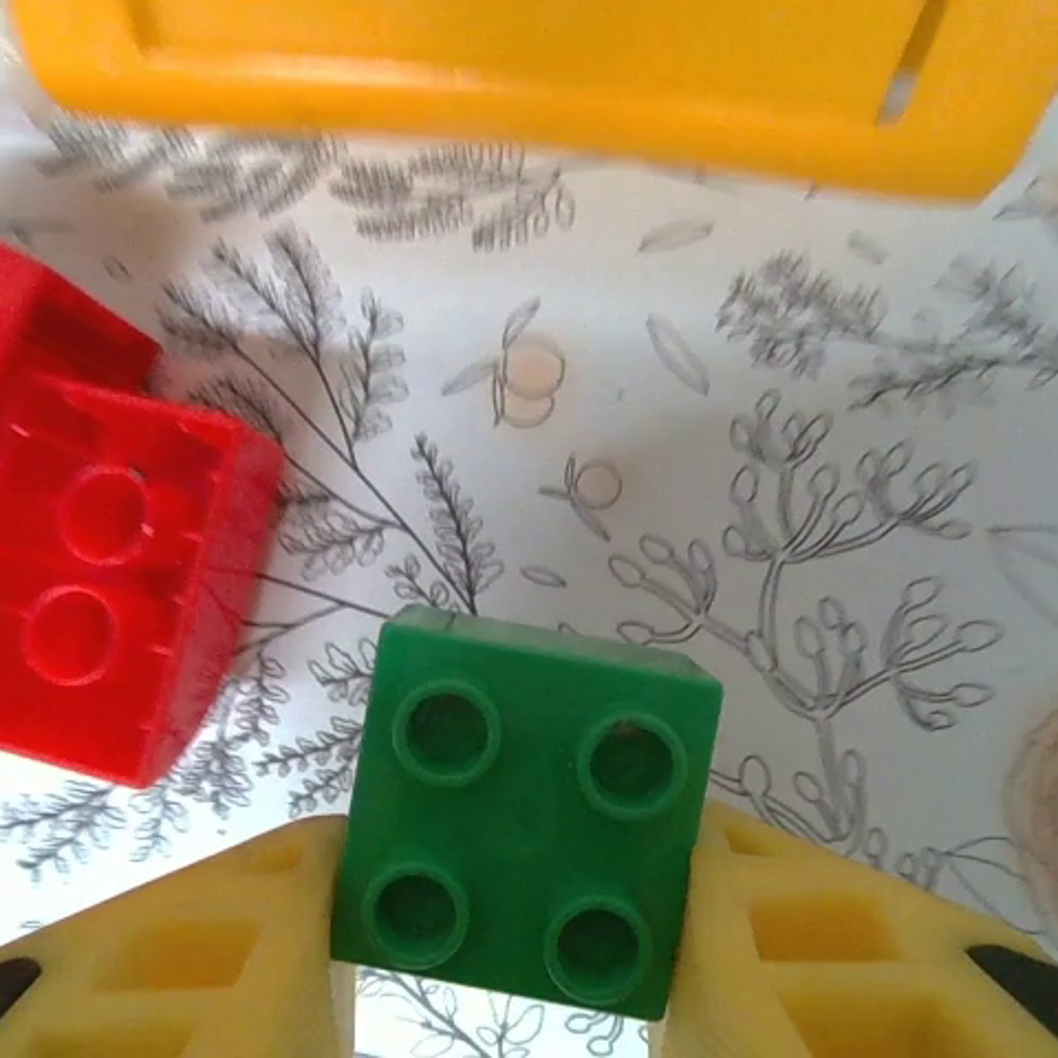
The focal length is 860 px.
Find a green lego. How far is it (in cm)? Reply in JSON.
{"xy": [525, 818], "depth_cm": 7.6}
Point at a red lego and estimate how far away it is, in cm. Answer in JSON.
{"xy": [106, 585], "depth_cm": 11.2}
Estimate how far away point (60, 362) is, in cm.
11.5
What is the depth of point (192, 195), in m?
0.14
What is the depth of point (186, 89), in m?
0.10
